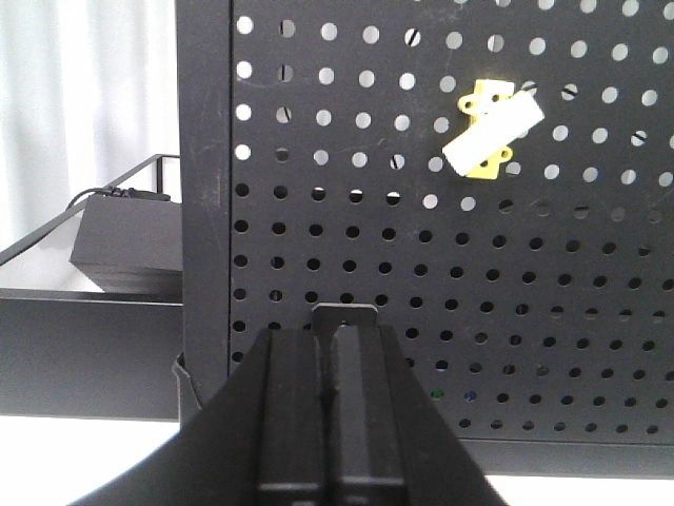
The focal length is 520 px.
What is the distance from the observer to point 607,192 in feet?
0.70

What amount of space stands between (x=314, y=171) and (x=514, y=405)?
5.85 inches

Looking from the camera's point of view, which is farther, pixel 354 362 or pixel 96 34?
pixel 96 34

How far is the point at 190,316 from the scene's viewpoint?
230mm

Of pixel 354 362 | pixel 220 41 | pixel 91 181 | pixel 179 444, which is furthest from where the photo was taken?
pixel 91 181

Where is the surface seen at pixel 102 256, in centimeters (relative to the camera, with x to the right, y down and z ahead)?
(-11.4, 1.4, 26.6)

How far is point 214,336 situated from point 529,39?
17.8 centimetres

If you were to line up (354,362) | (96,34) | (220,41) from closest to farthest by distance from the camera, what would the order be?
(354,362), (220,41), (96,34)

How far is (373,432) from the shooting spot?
0.08 m

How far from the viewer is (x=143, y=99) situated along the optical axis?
918mm

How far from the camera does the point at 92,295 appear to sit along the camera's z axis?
26.6cm

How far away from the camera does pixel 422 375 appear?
245 mm

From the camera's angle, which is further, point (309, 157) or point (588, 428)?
point (588, 428)

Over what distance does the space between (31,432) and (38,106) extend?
775mm

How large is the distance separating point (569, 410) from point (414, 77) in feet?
0.57

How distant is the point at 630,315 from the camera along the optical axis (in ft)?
0.77

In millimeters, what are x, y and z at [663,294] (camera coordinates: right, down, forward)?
(150, 29, 231)

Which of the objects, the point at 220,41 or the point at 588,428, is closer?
the point at 220,41

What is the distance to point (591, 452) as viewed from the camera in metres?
0.26

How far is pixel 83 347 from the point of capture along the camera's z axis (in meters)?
0.27

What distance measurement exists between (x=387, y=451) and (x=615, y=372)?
0.22 metres

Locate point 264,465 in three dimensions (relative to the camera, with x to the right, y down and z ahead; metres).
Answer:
(-0.008, 0.032, 0.071)

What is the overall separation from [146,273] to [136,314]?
0.02 meters
